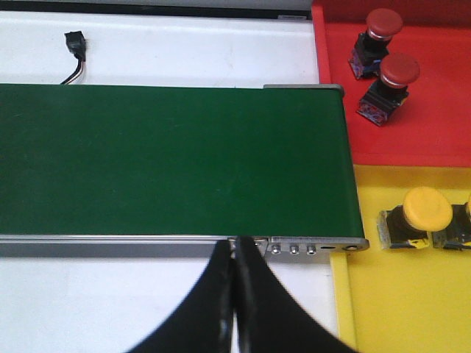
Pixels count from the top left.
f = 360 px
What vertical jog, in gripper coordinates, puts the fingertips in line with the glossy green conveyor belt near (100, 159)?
The up/down offset of the glossy green conveyor belt near (100, 159) from the tool axis, in gripper coordinates, is 0.034 m down.
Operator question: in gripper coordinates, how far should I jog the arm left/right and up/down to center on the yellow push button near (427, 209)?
The alignment correction needed for the yellow push button near (427, 209) in gripper coordinates is 0.153 m right and 0.064 m down.
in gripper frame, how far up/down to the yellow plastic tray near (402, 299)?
The TCP, moving up or down in the end effector's frame to center on the yellow plastic tray near (402, 299), needs to go 0.158 m down.
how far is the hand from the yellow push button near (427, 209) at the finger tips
The yellow push button near (427, 209) is 0.236 m away.
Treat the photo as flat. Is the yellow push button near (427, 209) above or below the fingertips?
The yellow push button near (427, 209) appears above the fingertips in the photo.
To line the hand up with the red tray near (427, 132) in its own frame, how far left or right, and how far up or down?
To center the red tray near (427, 132) on the tool axis, the gripper moves 0.217 m right and 0.038 m down.
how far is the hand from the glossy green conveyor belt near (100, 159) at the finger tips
The glossy green conveyor belt near (100, 159) is 0.235 m away.
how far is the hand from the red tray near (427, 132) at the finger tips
The red tray near (427, 132) is 0.379 m away.
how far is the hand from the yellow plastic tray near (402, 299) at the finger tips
The yellow plastic tray near (402, 299) is 0.278 m away.
